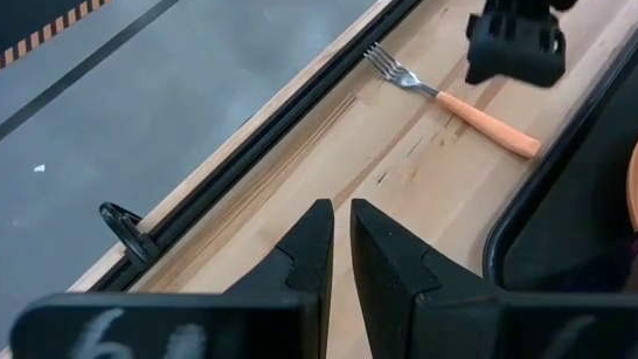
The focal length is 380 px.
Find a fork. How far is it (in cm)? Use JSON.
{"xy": [511, 138], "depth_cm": 37.0}
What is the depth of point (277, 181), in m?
0.387
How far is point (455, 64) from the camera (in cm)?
42.6
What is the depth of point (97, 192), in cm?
137.3
